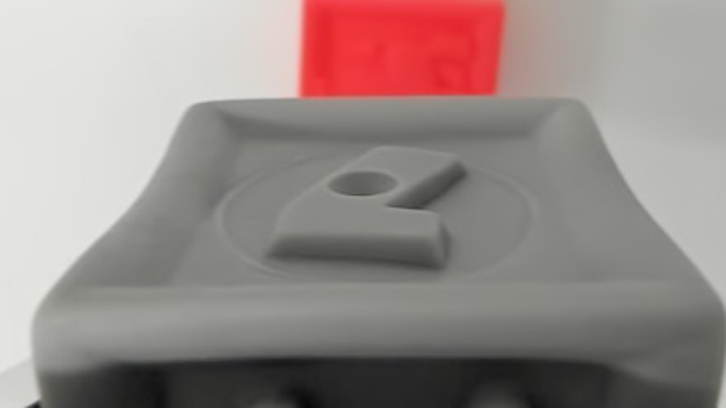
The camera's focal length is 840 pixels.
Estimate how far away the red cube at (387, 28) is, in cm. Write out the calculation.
Actual size: about 5.3 cm
Endpoints: (304, 25), (501, 33)
Size in the image = sqrt((501 - 304)^2 + (33 - 25)^2) = 197 px
Distance from the camera = focal length * actual size / size in the image = 840 * 5.3 / 197 = 22.6 cm
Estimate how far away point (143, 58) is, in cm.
28.1
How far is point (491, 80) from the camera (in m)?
0.227
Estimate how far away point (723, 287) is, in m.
0.306
